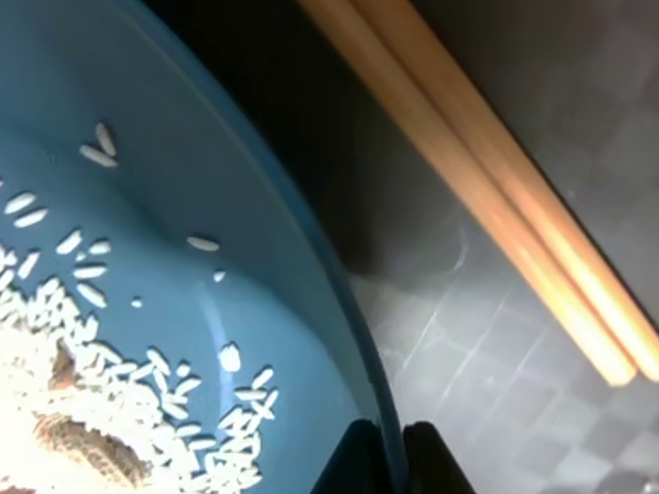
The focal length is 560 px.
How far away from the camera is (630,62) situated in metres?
0.098

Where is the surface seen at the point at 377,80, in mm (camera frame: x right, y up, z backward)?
(9, 30, -101)

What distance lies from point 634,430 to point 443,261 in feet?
0.219

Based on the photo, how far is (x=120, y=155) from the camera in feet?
0.345

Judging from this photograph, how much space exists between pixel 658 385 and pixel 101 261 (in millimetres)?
126

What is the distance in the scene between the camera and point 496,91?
0.337ft

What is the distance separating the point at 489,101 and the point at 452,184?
17 millimetres

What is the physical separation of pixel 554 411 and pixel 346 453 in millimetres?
74

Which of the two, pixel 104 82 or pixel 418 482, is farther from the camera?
pixel 104 82

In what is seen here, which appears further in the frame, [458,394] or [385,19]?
[458,394]

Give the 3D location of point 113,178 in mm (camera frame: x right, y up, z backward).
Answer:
(-40, 13, -107)

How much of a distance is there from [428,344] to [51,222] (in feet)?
0.264

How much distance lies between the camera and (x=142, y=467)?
0.123 metres

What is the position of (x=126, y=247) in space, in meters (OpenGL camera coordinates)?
(-0.039, 0.000, -0.111)

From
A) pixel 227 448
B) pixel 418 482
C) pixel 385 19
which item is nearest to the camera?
pixel 418 482

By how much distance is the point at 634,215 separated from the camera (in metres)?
0.109

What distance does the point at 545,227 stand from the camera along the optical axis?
4.23 inches

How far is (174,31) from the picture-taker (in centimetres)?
10.4

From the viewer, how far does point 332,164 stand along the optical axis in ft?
0.363

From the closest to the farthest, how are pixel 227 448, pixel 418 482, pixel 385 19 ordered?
1. pixel 418 482
2. pixel 385 19
3. pixel 227 448

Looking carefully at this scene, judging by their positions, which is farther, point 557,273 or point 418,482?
point 557,273

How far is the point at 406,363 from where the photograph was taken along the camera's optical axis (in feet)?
0.413

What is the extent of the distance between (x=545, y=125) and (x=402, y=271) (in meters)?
0.041
